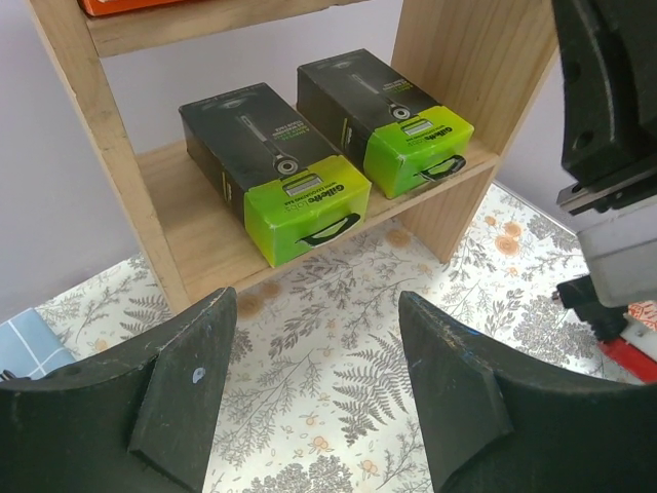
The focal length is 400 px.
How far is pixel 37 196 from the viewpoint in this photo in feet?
1.51

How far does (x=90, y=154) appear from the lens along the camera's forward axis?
0.47 m

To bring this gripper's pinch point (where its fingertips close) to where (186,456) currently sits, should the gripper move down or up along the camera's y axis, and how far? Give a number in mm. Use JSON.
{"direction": "down", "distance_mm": 32}

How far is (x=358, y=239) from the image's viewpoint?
0.65 meters

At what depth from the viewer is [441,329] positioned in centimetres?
10.3

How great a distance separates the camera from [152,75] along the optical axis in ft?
1.58

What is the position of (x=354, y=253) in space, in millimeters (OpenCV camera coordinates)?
(54, 5, 632)

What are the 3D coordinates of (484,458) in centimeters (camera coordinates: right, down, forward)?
(3.0, 3.8, 7.3)

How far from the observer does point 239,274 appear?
0.34 meters

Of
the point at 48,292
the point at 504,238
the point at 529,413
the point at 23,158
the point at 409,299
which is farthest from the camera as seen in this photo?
the point at 504,238

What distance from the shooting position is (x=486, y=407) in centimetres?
7.2

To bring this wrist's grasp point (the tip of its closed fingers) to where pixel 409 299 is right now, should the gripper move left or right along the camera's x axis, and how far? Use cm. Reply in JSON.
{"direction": "right", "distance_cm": 3.2}

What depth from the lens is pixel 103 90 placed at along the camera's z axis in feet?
0.56

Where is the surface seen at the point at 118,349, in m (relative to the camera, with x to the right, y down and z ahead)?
(-0.045, 0.022, 0.089)

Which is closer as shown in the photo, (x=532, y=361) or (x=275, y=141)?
(x=532, y=361)

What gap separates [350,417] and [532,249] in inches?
16.28

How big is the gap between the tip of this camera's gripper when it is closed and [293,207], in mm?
179

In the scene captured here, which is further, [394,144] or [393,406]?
[393,406]

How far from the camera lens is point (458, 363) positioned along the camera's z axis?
0.285ft

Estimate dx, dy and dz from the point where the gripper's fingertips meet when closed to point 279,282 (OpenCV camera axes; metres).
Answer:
(-0.058, 0.030, 0.440)

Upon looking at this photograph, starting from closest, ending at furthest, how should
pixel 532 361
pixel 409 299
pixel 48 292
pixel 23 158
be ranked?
pixel 532 361 < pixel 409 299 < pixel 23 158 < pixel 48 292

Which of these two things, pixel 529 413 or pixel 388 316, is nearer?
pixel 529 413

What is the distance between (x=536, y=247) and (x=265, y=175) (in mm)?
522

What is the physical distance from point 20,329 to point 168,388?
1.837 ft

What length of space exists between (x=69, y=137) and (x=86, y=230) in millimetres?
137

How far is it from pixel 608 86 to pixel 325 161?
23.4 cm

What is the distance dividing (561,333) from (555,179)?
294 millimetres
